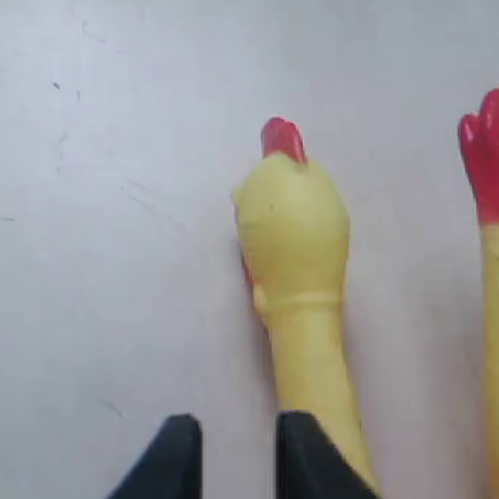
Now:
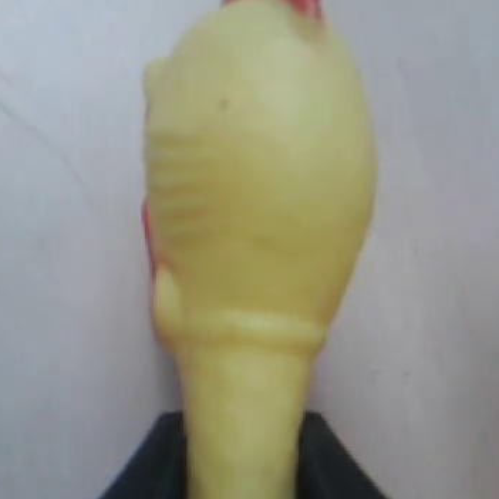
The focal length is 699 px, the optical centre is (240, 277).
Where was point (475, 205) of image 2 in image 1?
[430, 230]
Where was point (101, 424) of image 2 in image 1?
[218, 371]
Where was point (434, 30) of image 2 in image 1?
[393, 127]
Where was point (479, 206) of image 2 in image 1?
[433, 230]
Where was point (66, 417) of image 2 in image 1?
[198, 368]
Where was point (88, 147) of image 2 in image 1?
[194, 221]
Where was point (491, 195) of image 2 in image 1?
[440, 222]
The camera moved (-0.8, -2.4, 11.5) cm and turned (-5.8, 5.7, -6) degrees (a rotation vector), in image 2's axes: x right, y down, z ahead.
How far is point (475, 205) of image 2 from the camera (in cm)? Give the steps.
Match in image 1: (430, 230)
Lens distortion: small
Without the rotation = (430, 230) rotated by (5.8, -5.7, 6) degrees = (366, 177)
Parallax in x = 366 - 475 = -109 px
Pixels from centre = 366 - 240 = 126 px
Depth = (focal length * move right - pixels from centre * move ahead) / parallax = (699 * (-0.8) - 126 * 11.5) / (-109) = (-559.2 - 1449) / (-109) = -2008.2 / (-109) = 18.4 cm
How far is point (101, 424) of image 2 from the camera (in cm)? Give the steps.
Match in image 1: (218, 371)
Lens distortion: small
Without the rotation = (218, 371) rotated by (5.8, -5.7, 6) degrees = (142, 294)
Parallax in y = 294 - 424 = -130 px
Pixels from centre = 294 - 277 = 17 px
Depth = (focal length * move down - pixels from centre * move ahead) / parallax = (699 * (-2.4) - 17 * 11.5) / (-130) = (-1677.6 - 195.5) / (-130) = -1873.1 / (-130) = 14.4 cm
